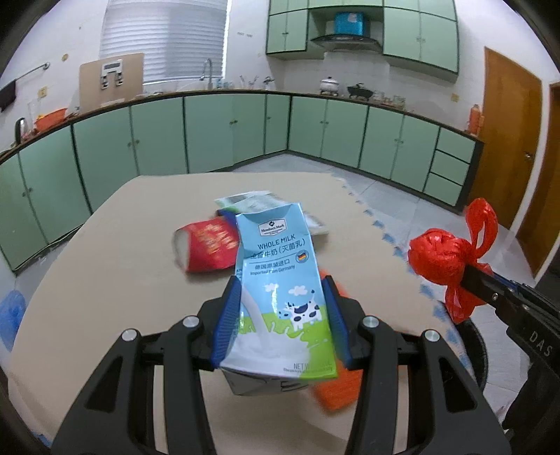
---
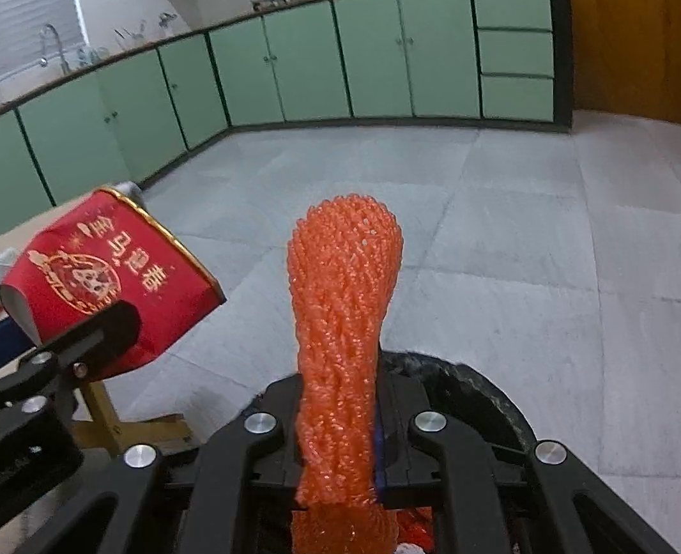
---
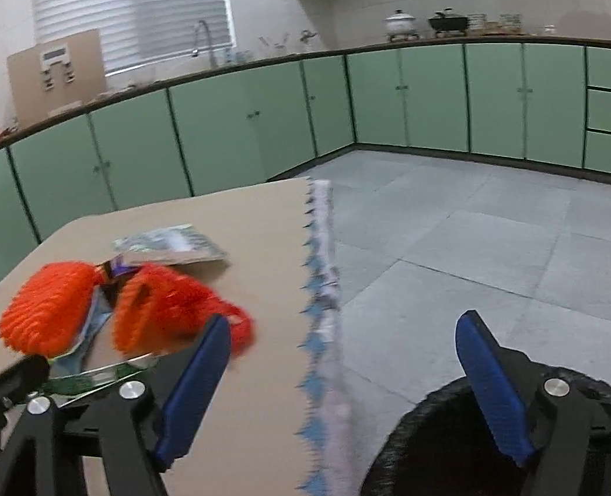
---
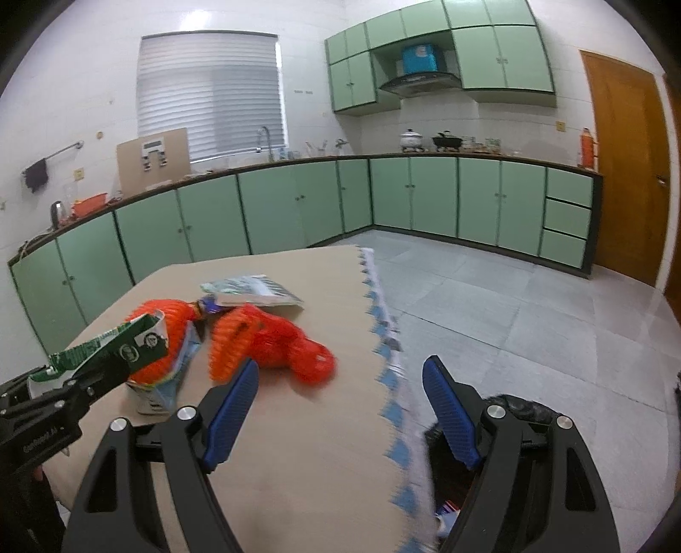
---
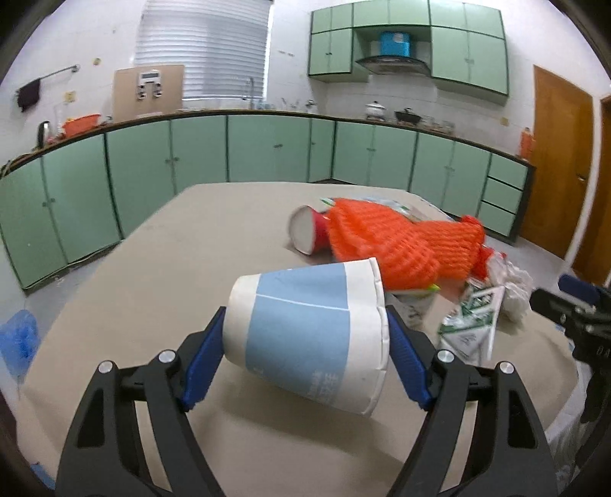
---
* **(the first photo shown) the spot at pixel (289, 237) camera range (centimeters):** 13.9
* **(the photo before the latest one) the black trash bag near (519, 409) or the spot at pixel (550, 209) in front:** black trash bag near (519, 409)
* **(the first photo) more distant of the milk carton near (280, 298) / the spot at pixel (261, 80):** spot at pixel (261, 80)
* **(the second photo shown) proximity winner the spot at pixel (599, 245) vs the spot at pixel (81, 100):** spot at pixel (599, 245)
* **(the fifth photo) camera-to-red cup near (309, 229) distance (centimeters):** 25.5
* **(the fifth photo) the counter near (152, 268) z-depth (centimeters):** 22.3
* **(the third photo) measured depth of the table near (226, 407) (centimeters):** 21.4
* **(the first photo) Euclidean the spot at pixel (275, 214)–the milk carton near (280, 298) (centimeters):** 5.9
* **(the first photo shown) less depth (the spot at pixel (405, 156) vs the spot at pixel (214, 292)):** spot at pixel (214, 292)
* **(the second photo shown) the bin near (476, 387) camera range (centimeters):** 38.8
